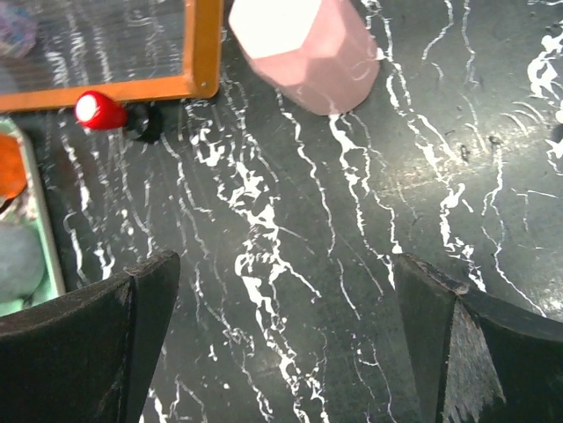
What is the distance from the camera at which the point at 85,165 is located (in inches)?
18.39

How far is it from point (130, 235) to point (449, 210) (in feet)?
1.096

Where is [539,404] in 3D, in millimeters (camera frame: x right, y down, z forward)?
(42, 31, 58)

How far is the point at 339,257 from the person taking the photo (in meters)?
0.326

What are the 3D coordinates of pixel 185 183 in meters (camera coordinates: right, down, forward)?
(-0.099, -0.028, 0.400)

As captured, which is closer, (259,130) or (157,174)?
(259,130)

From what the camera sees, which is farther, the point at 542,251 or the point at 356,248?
the point at 356,248

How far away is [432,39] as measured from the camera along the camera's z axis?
290mm

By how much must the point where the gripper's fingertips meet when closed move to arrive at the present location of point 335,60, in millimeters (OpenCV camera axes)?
(34, -117, 98)

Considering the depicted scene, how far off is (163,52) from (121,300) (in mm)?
369

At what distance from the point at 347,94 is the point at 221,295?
0.735ft

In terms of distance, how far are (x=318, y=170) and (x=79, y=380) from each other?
10.62 inches

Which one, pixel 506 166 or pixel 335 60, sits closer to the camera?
pixel 335 60

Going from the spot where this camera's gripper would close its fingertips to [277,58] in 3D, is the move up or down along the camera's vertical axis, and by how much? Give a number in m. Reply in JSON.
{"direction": "up", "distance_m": 0.112}

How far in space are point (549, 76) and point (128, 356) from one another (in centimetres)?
30.5

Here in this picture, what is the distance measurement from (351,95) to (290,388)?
262mm

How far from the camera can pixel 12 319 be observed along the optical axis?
86mm

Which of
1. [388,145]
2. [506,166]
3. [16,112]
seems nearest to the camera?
[506,166]

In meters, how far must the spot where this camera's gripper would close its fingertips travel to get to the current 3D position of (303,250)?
0.193

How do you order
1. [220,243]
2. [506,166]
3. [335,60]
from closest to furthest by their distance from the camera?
[335,60] < [506,166] < [220,243]

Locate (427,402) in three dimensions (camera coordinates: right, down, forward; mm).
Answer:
(43, 57, 109)

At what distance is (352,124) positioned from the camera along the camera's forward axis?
31.9 cm

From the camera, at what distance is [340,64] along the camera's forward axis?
25.6cm

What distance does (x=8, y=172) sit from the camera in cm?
48.1

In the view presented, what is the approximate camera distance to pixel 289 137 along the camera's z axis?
1.136ft

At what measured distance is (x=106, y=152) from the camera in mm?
451

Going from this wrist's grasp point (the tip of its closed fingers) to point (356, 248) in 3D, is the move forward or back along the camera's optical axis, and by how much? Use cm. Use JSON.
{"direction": "forward", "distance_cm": 16.9}
